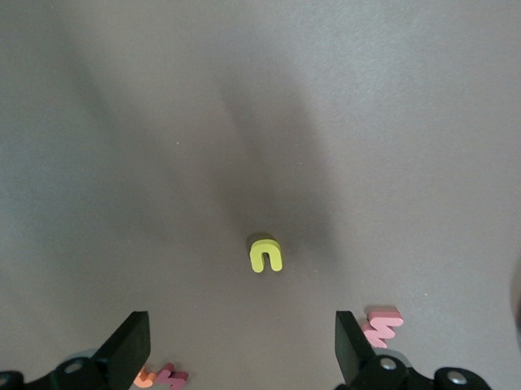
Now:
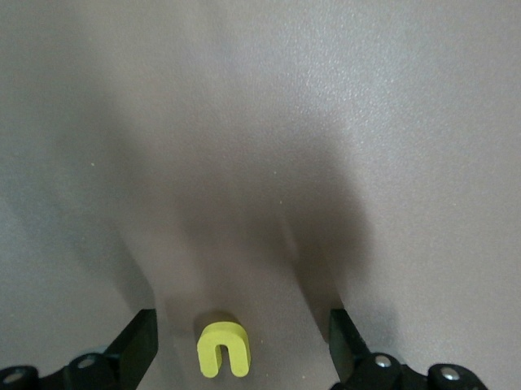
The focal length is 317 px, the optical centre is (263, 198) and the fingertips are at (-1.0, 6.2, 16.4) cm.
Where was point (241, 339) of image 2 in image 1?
[277, 248]
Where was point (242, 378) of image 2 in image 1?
[278, 271]
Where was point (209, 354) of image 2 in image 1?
[257, 258]
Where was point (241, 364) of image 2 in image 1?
[277, 263]
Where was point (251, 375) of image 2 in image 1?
[283, 270]
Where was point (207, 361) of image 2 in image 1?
[256, 263]
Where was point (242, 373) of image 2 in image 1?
[278, 269]
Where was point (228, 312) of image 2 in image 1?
[268, 233]
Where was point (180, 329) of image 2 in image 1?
[237, 245]
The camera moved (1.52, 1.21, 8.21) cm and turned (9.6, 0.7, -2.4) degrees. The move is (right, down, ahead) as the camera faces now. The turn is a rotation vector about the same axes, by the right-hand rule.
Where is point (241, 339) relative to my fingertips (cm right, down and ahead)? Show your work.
Match in image 1: (277, 248)
Lens distortion: small
Corrected for the turn = (277, 248) rotated by (-9.6, -0.7, 2.4) degrees = (270, 305)
Parallax in y = 305 - 339 = -34 px
Pixels from centre = 305 - 198 = 107 px
Depth = (focal length * move down - pixels from centre * move ahead) / parallax = (317 * 1.21 - 107 * 8.21) / (-34) = (383.57 - 878.47) / (-34) = -494.9 / (-34) = 14.6 cm
Right of the camera = (x - centre x) * depth / focal length = (241 - 263) * 14.6 / 317 = -1.0 cm
Down from the camera = (y - centre y) * depth / focal length = (339 - 198) * 14.6 / 317 = 6.5 cm
Offset = (right, down, depth) - fingertips = (-1.0, 6.5, 14.6) - (-1.0, 6.2, 16.4) = (0.0, 0.3, -1.8) cm
Between the fingers? yes
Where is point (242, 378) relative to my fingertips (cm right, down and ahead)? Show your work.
Match in image 1: (278, 271)
Lens distortion: small
Corrected for the turn = (278, 271) rotated by (-9.6, -0.7, 2.4) degrees = (270, 330)
Parallax in y = 330 - 378 = -48 px
Pixels from centre = 330 - 198 = 132 px
Depth = (focal length * move down - pixels from centre * move ahead) / parallax = (317 * 1.21 - 132 * 8.21) / (-48) = (383.57 - 1083.72) / (-48) = -700.15 / (-48) = 14.6 cm
Right of the camera = (x - centre x) * depth / focal length = (242 - 263) * 14.6 / 317 = -1.0 cm
Down from the camera = (y - centre y) * depth / focal length = (378 - 198) * 14.6 / 317 = 8.3 cm
Offset = (right, down, depth) - fingertips = (-1.0, 8.3, 14.6) - (-1.0, 6.2, 16.4) = (0.0, 2.1, -1.8) cm
Between the fingers? no
